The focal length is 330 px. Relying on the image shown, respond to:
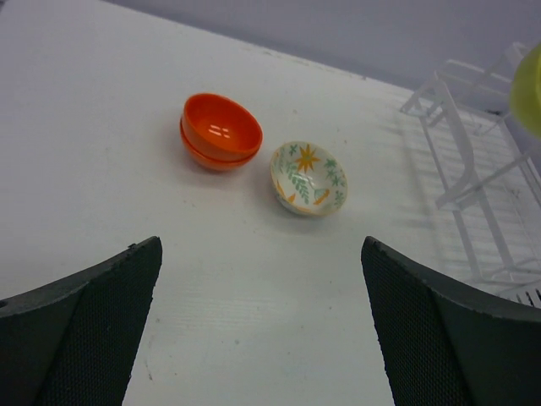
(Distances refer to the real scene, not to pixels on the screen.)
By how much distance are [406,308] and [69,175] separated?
423 millimetres

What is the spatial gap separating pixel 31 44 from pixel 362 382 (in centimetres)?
64.6

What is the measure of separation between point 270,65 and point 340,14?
0.556ft

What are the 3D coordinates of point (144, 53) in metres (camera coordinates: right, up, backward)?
(-0.216, 0.249, -0.536)

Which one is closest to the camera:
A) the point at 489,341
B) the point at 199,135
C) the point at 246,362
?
the point at 489,341

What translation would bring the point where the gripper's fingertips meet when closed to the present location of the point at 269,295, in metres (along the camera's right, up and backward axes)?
(0.000, -0.090, -0.271)

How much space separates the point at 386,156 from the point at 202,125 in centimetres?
36.1

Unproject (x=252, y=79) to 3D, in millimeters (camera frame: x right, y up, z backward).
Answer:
(-43, 229, -600)

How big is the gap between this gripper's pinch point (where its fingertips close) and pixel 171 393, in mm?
267

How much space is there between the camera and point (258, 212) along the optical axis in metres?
0.47

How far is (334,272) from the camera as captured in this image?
0.47 meters

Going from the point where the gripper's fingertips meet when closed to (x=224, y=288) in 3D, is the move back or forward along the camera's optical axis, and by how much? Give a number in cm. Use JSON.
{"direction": "forward", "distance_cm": 25.5}

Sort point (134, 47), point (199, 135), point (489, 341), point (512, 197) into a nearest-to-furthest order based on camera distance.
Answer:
point (489, 341) < point (199, 135) < point (134, 47) < point (512, 197)

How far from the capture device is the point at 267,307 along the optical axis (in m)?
0.41

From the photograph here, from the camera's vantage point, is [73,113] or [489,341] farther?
[73,113]

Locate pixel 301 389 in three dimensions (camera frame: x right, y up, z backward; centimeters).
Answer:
(3.0, -21.3, -37.9)

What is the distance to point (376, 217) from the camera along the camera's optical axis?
55.0cm

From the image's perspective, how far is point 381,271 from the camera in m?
0.12

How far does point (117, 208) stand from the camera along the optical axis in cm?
40.1

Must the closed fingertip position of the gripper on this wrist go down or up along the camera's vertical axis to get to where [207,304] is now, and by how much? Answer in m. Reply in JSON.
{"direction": "down", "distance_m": 0.092}

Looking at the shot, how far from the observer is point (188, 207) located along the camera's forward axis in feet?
1.43

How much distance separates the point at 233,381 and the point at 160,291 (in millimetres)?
129

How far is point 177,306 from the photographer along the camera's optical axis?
14.72 inches

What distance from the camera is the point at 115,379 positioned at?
0.353 feet

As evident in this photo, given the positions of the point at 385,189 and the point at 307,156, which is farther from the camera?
the point at 385,189

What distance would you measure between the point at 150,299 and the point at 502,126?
0.97 metres

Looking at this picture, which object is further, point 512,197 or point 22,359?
point 512,197
